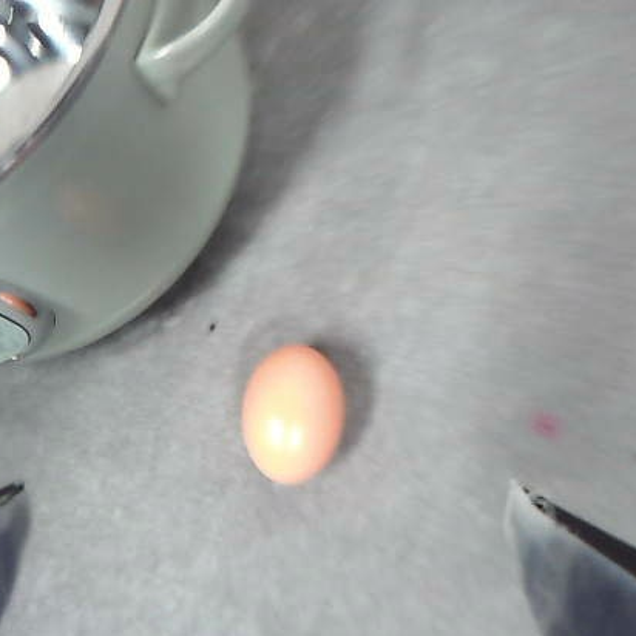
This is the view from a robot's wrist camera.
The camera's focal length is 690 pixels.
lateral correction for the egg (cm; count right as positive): +0.5
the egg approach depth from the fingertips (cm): 14.1
